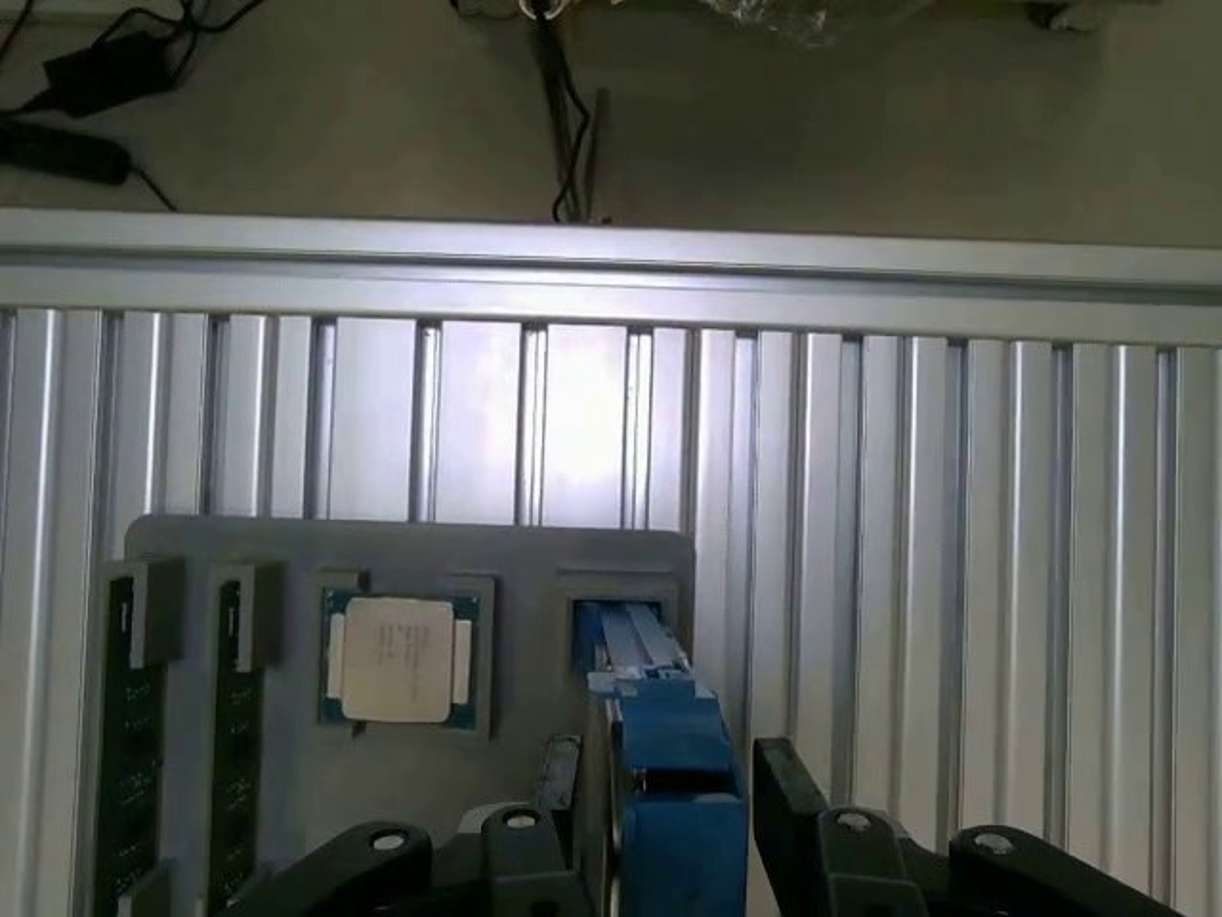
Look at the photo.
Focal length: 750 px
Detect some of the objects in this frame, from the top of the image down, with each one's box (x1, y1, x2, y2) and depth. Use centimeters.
1. black power adapter: [38, 31, 174, 117]; 110.3 cm
2. gray plastic tray: [126, 516, 695, 915]; 26.8 cm
3. green RAM module: [94, 577, 166, 917]; 25.1 cm
4. green RAM module: [206, 581, 263, 915]; 25.3 cm

